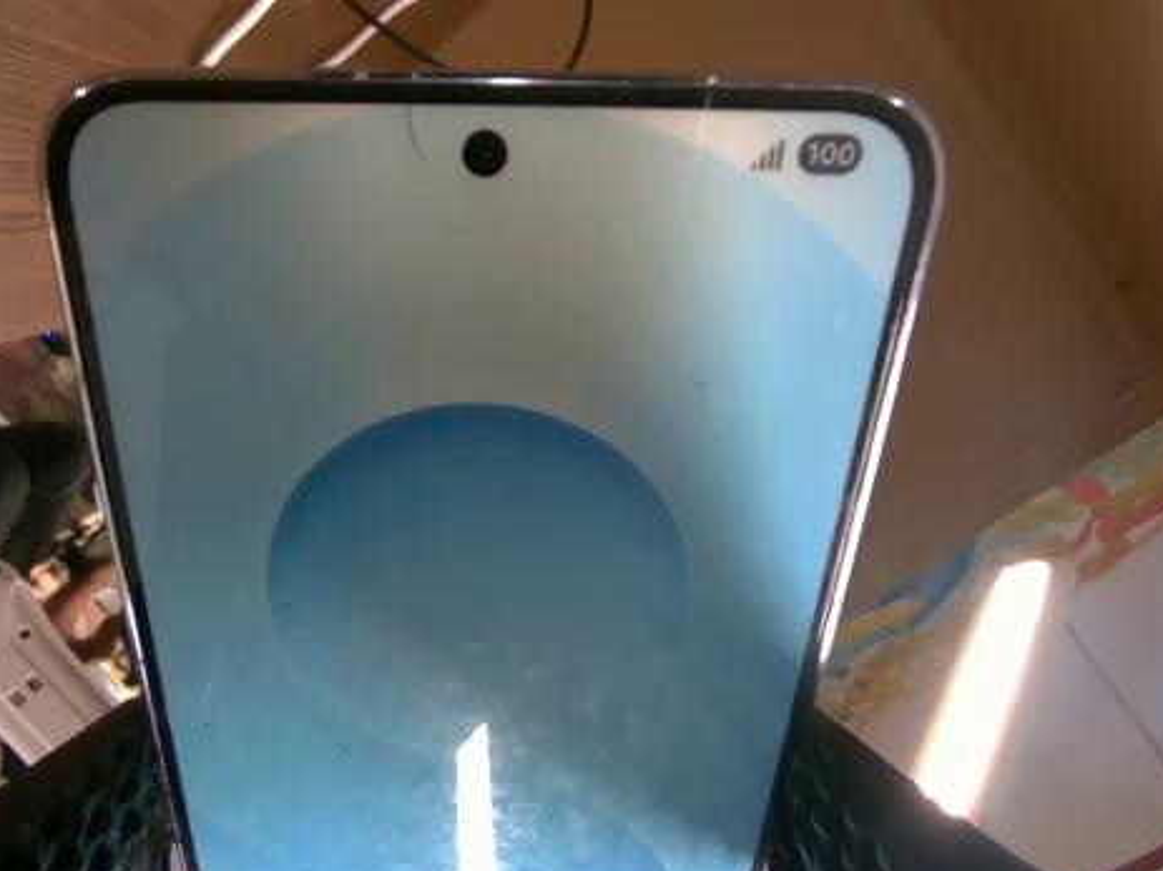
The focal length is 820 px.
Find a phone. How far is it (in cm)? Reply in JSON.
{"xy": [491, 315], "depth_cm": 7.2}
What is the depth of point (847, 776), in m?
0.08
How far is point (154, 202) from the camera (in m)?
0.07
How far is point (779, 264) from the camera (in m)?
0.07
